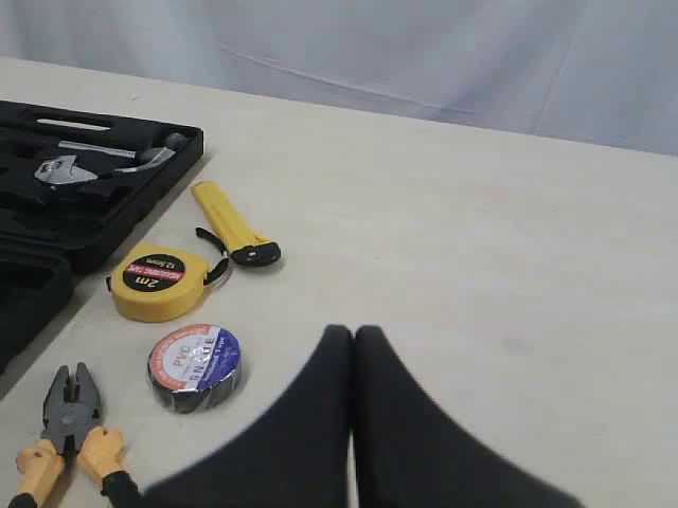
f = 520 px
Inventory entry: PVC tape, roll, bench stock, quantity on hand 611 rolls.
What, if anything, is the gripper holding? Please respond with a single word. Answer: Nothing
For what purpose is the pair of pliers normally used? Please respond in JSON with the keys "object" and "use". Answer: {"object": "pliers", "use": "gripping, bending or cutting materials such as wire"}
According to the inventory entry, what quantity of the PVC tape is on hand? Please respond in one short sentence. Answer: The inventory entry lists 611 rolls of PVC tape on hand.
Q: distance between the point at (408,197) and the knife seen at (225,220)? Answer in a sentence. Answer: I'd say 179 mm.
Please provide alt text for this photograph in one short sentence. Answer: Several hand tools and a roll of PVC tape lie beside an open black case on a pale tabletop.
